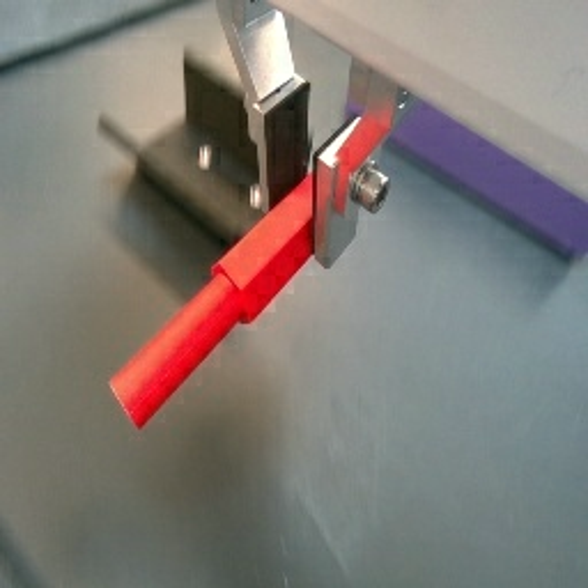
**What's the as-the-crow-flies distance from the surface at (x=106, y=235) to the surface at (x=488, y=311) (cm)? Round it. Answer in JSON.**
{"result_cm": 27}

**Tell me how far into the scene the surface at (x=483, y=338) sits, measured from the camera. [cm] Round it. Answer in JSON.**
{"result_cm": 25}

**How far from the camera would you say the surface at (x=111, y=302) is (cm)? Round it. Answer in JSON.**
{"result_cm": 22}

